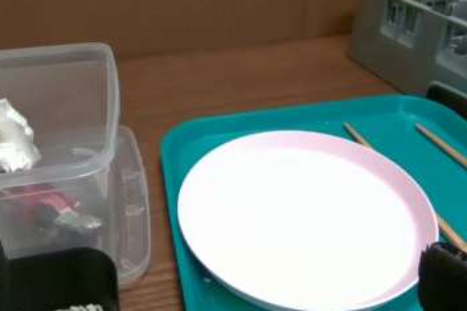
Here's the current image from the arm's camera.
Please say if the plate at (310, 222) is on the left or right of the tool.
Right.
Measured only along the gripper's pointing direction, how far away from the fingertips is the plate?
7.2 inches.
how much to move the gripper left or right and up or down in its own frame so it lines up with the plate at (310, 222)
2.8 inches right, 5.9 inches down.
